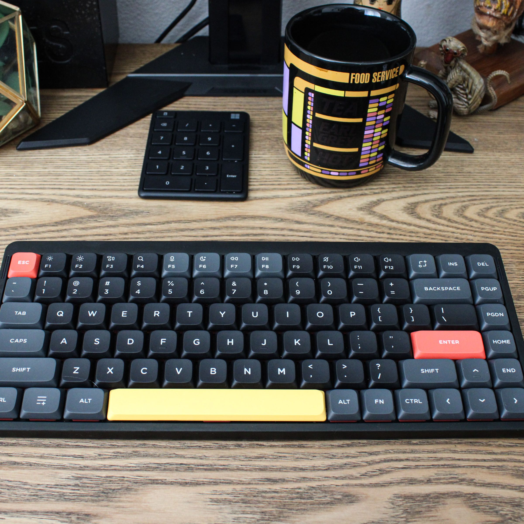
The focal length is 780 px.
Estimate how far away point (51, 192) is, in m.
0.560
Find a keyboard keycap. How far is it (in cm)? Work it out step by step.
Location: (217, 404)
Opposite edges: (109, 404), (324, 406)
Apparent span = sqrt((324 - 109)^2 + (406 - 404)^2) = 215 px
Physical span: about 12.4 cm
Depth = focal length * physical span / apparent span = 780 * 12.4 / 215 = 45.0 cm
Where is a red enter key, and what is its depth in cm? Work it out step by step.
Location: (447, 345)
Opposite edges: (411, 343), (483, 346)
Apparent span = sqrt((483 - 411)^2 + (346 - 343)^2) = 72 px
Physical span: about 4.4 cm
Depth = focal length * physical span / apparent span = 780 * 4.4 / 72 = 47.7 cm
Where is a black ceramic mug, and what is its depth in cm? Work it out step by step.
Location: (351, 95)
Opposite edges: (342, 5), (361, 183)
Apparent span = sqrt((361 - 342)^2 + (183 - 5)^2) = 179 px
Physical span: about 12.1 cm
Depth = focal length * physical span / apparent span = 780 * 12.1 / 179 = 52.7 cm
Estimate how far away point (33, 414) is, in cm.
44.5
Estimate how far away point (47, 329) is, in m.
0.472
